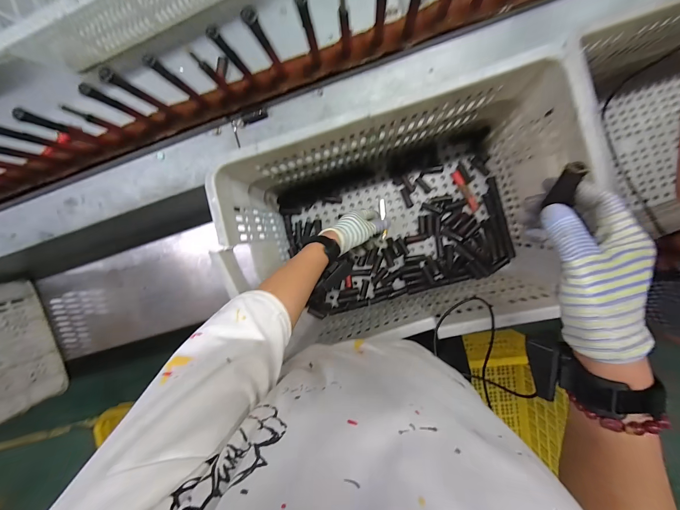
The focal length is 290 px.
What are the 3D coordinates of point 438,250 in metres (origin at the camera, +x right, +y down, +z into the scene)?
(0.227, -0.011, 0.664)

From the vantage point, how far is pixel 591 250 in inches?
9.74

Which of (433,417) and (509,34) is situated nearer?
(433,417)

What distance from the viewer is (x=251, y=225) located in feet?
1.791

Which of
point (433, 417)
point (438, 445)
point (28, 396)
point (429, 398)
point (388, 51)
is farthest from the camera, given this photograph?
point (28, 396)

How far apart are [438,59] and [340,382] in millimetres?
515

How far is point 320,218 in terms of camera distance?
2.274 feet

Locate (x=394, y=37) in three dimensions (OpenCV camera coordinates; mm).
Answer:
(86, -348, 463)

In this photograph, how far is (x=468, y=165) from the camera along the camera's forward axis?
0.647m

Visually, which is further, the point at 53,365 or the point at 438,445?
the point at 53,365

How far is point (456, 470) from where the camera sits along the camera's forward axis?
19.1 centimetres

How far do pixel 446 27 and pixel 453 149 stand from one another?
243 millimetres

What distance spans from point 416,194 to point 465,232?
138mm

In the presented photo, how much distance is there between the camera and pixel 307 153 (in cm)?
48.8

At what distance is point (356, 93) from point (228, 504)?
0.549 meters

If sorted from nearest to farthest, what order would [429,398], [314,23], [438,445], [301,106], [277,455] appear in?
[277,455]
[438,445]
[429,398]
[301,106]
[314,23]

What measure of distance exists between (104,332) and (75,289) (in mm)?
158

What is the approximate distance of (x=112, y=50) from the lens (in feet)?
1.759

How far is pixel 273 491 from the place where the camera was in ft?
0.528

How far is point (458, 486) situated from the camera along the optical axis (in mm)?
181

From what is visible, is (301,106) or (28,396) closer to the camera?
(301,106)

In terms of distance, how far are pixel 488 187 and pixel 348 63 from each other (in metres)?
0.396

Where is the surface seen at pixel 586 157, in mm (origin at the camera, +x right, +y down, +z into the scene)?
(328, -130, 386)
